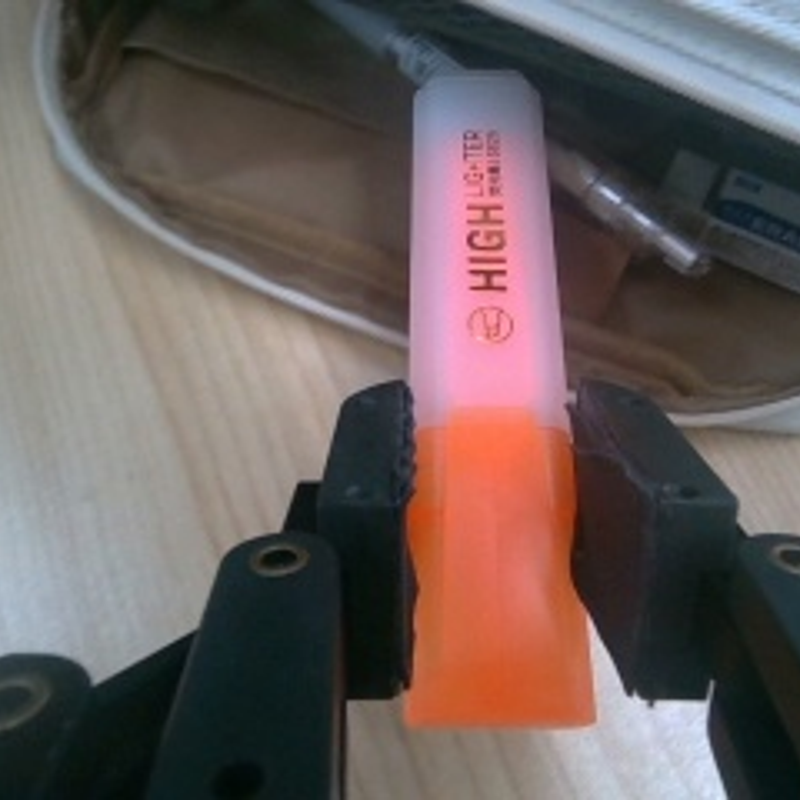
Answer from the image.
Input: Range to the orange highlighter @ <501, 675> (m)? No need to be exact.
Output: 0.08 meters
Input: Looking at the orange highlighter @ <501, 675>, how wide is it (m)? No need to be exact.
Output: 0.02 meters
